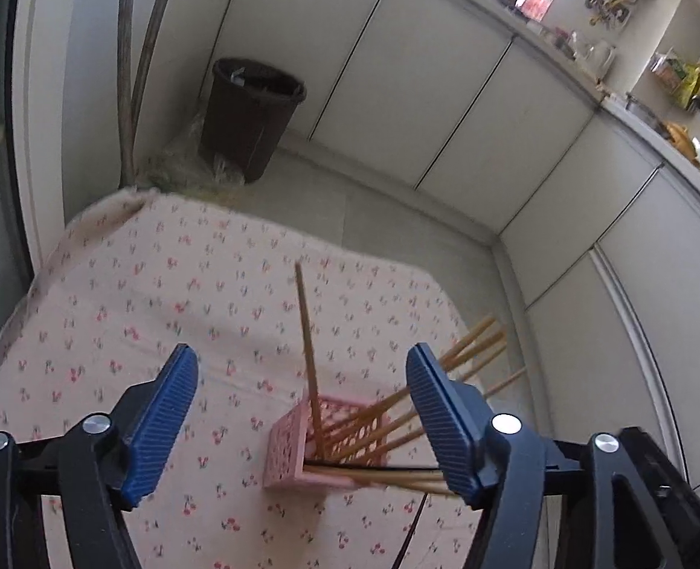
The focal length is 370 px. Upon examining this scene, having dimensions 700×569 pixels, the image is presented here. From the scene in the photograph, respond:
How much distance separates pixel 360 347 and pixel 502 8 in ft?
3.292

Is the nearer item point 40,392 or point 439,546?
point 40,392

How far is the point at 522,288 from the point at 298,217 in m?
0.774

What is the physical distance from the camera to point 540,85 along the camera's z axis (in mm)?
943

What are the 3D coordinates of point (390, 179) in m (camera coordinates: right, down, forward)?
(0.144, -0.357, 1.244)

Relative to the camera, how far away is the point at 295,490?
1.021 ft

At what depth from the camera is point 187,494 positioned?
268mm

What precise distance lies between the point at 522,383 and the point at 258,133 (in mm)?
1024

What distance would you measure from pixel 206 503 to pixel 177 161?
2.739 feet

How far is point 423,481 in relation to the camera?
223mm

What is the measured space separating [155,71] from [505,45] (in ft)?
3.152

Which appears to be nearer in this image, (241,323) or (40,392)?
(40,392)

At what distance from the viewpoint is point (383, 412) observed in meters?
0.295

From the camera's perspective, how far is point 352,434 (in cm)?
30.3

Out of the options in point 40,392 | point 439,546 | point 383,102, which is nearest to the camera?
point 40,392

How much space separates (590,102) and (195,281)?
1.287m

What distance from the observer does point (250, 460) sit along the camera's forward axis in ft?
1.049

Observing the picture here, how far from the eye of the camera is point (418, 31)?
867 millimetres

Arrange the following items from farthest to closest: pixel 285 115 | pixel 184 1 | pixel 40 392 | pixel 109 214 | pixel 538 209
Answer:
pixel 538 209 → pixel 285 115 → pixel 184 1 → pixel 109 214 → pixel 40 392

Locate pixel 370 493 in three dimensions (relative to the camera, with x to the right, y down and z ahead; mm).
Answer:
(28, 223, 353)

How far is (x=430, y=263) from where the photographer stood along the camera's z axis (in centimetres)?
118.0

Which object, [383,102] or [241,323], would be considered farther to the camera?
[383,102]

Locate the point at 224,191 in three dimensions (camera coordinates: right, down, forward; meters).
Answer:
(-0.311, -0.232, 0.875)
